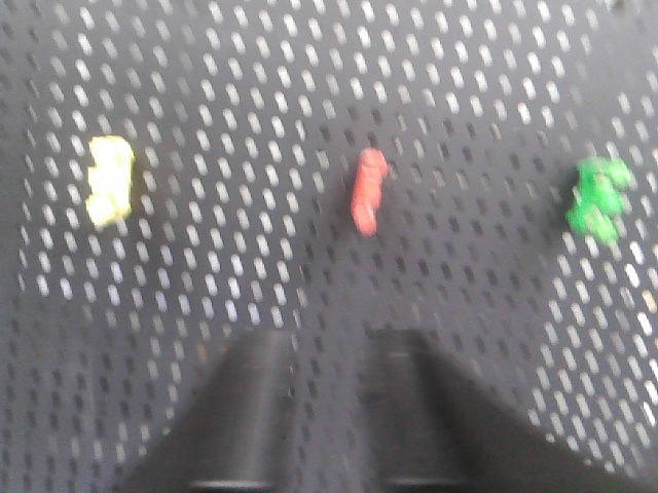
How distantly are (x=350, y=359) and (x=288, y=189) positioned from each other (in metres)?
0.126

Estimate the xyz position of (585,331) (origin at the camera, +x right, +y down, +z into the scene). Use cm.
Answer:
(17.8, 7.0, 35.4)

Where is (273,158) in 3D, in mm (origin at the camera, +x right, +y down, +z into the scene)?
(-36, -48, 337)

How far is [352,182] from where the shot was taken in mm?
339

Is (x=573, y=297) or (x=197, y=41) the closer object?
(x=197, y=41)

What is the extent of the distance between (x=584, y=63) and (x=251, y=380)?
0.334 metres

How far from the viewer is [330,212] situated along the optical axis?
34.2cm

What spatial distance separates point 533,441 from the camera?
0.229ft

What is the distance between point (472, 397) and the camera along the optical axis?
8.2cm

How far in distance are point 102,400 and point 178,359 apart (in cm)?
6.0

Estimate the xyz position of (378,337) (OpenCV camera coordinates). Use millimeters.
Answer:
(11, 23, 108)

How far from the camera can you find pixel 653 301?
1.159 feet

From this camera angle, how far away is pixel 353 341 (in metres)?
0.352

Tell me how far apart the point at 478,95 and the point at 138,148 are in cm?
22.5

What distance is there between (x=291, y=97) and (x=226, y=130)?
48mm

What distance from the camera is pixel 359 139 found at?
33.7 cm

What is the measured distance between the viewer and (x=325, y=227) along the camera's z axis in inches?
13.53

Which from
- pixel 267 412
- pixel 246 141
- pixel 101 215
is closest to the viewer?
pixel 267 412

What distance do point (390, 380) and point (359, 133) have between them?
0.258 meters

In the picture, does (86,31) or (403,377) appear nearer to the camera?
(403,377)

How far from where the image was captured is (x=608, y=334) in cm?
35.5

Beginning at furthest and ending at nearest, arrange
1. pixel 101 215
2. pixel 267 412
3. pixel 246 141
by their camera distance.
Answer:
pixel 246 141, pixel 101 215, pixel 267 412

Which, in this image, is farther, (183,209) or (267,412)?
(183,209)
